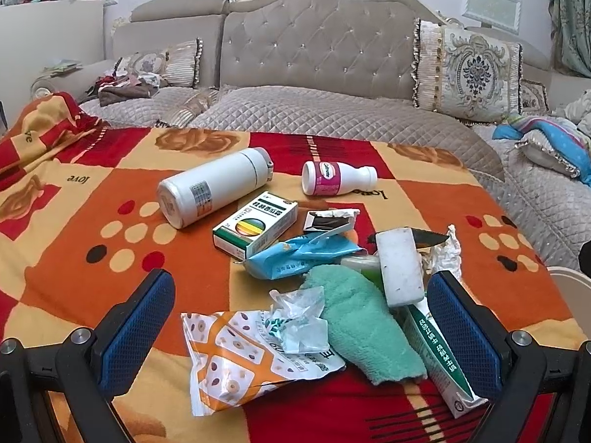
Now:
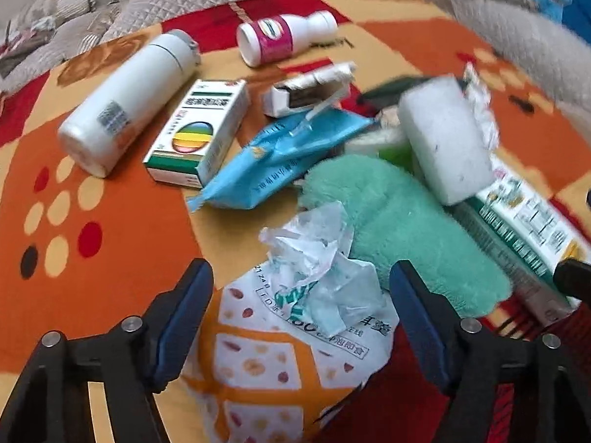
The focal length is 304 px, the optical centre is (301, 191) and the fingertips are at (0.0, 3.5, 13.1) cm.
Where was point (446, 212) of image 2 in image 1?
[389, 313]
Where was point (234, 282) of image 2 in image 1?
[245, 311]
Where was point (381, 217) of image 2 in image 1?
[344, 303]
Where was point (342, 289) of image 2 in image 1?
[303, 329]
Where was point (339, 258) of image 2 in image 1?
[310, 315]
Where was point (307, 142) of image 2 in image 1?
[318, 250]
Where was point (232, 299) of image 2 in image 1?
[240, 318]
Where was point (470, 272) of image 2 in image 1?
[391, 351]
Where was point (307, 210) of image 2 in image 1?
[303, 289]
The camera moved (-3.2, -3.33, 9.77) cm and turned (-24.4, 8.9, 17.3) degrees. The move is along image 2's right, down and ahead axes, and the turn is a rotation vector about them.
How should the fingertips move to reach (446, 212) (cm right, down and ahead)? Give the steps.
Match in image 1: (389, 313)
Lens distortion: large, but it mostly cancels out here
Corrected for the turn = (389, 313) rotated by (24.4, -8.9, -17.3) degrees = (347, 156)
Disparity in x = 347 - 446 = -99 px
Pixels from centre = 347 - 301 = 46 px
Depth = (focal length · move right - pixels from centre · move ahead) / disparity = (304 · (-3.2) - 46 · 9.77) / (-99) = (-972.8 - 449.42) / (-99) = -1422.22 / (-99) = 14.4 cm
Right of the camera ≈ 7.6 cm
Down from the camera ≈ 1.1 cm
Offset = (right, down, depth) - fingertips = (7.6, 1.1, 14.4) - (0.0, 3.5, 13.1) = (7.6, -2.4, 1.3) cm
Is that point where the fingertips would close? no
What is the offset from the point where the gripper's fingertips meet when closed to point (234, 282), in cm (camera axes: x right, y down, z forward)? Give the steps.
Match in image 1: (245, 311)
Lens distortion: too large to triangulate
Depth by eye ≈ 14.1 cm
Right of the camera ≈ -3.2 cm
Down from the camera ≈ 4.5 cm
Offset = (right, down, depth) - fingertips = (-3.2, 4.5, 14.1) - (0.0, 3.5, 13.1) = (-3.2, 1.0, 1.0) cm
Is that point where the fingertips would close? maybe
